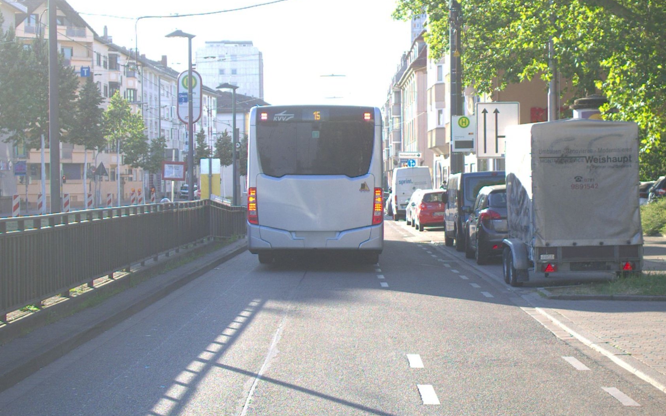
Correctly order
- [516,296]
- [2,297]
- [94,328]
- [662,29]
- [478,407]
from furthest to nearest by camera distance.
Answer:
[662,29] > [516,296] > [94,328] > [2,297] > [478,407]

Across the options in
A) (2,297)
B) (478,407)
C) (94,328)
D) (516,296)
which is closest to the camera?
(478,407)

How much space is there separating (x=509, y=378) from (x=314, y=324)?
4.51 meters

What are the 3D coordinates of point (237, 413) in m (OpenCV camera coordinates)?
(-0.64, 1.38, 9.17)

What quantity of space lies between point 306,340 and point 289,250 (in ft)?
36.3

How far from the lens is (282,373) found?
11.1 m

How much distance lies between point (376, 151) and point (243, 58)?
21.0 metres

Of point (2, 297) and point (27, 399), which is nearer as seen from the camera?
point (27, 399)

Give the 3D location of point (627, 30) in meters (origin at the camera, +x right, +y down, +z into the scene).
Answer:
(7.97, -4.79, 36.77)

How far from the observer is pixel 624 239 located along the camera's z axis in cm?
2001

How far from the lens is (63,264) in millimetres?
14476

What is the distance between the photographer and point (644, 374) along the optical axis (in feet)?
37.0

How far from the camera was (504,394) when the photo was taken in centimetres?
1031

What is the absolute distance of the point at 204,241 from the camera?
27.5 m

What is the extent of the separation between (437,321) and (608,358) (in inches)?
138

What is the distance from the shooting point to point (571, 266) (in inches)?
790

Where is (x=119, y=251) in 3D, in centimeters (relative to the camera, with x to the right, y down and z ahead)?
(-279, 56, 1768)

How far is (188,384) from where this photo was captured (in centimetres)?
1050

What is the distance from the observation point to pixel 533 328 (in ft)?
49.8

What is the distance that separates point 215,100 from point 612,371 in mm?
19734

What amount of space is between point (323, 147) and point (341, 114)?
2.22 feet

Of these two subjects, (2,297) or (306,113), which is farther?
(306,113)

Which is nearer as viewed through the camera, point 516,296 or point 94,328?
point 94,328
